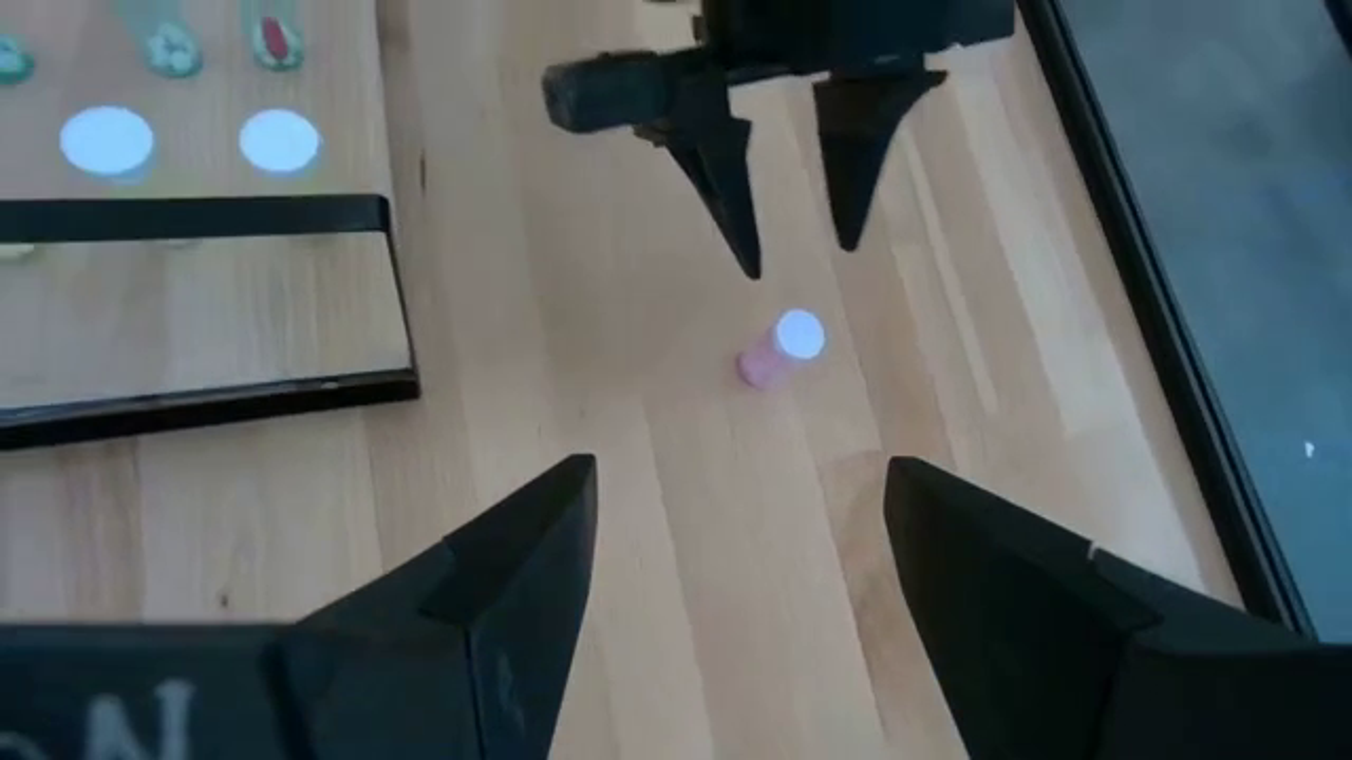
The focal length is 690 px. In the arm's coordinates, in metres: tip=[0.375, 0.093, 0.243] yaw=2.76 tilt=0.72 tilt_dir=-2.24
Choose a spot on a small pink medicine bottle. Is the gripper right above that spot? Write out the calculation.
Small pink medicine bottle: at (791, 345)
Spot straight below the gripper: (571, 572)
Offset right in the picture ≈ 0.098 m
Offset up in the picture ≈ 0.109 m
Picture right, in the arm's axes = (cos(yaw), sin(yaw)) = (cos(2.76), sin(2.76)) = (-0.928, 0.372)
Picture up, in the arm's axes = (-sin(yaw), cos(yaw)) = (-0.372, -0.928)
Move = offset right × picture right + offset up × picture up = 0.098 × (-0.928, 0.372) + 0.109 × (-0.372, -0.928) = (-0.131, -0.065) m
Target = tip + move = (0.375, 0.093) + (-0.131, -0.065) = (0.244, 0.028) m
Length of the move = √((-0.131)² + (-0.065)²) = 0.146 m
Lined up (within 0.02 m)? 0.146 ≥ 0.02, so no
